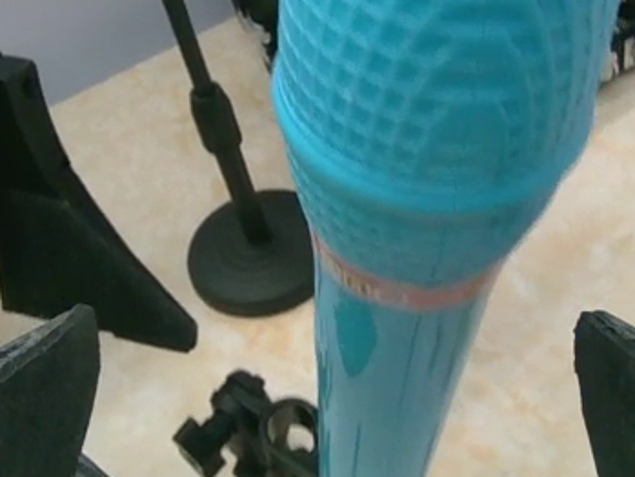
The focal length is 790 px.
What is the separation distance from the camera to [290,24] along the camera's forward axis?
0.310 ft

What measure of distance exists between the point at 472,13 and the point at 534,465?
0.395 meters

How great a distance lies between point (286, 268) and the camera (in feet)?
1.763

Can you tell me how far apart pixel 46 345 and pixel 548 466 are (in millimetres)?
362

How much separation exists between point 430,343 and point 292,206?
0.440 metres

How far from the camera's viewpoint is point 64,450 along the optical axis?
13.3 cm

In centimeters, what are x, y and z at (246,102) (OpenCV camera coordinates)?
(-6.2, -12.0, 69.4)

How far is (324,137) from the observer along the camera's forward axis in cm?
9.8

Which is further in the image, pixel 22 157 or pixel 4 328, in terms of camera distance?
pixel 4 328

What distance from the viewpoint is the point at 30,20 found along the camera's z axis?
0.738 metres

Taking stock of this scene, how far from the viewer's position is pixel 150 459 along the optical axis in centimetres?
47.7

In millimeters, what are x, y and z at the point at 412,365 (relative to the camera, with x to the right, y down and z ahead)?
(18, 23, 147)

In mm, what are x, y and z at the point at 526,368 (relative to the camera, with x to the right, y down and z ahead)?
(126, 78, 470)

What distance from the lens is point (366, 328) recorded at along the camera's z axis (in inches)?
5.44

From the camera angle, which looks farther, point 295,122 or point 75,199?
point 75,199

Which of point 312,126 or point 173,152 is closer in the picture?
point 312,126

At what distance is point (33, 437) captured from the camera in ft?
0.393

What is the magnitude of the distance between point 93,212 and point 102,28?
1.778ft

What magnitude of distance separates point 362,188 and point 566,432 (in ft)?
1.252

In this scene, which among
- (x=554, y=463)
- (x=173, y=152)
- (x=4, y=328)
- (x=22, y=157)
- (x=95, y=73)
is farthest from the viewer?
(x=95, y=73)

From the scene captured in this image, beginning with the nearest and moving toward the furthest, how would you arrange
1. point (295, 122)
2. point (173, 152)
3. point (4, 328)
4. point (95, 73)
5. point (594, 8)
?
1. point (594, 8)
2. point (295, 122)
3. point (4, 328)
4. point (173, 152)
5. point (95, 73)

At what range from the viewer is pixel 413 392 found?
15.8 cm

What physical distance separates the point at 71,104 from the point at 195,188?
190 millimetres
